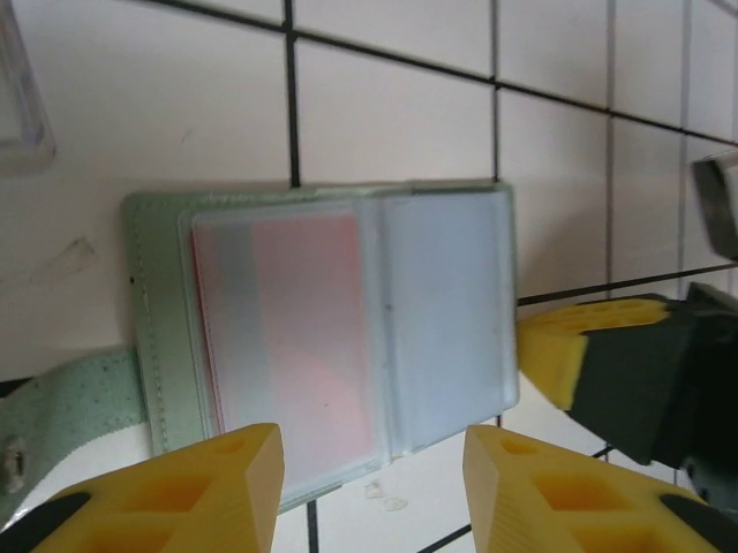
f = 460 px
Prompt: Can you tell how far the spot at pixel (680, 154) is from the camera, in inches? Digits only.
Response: 12.3

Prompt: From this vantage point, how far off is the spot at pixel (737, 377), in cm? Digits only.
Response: 16.1

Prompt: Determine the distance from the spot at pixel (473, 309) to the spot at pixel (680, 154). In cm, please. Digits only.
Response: 23.1

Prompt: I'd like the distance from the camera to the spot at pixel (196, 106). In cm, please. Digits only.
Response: 13.0

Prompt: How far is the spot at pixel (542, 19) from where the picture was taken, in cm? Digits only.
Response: 21.7

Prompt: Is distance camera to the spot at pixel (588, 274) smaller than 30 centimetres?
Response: Yep

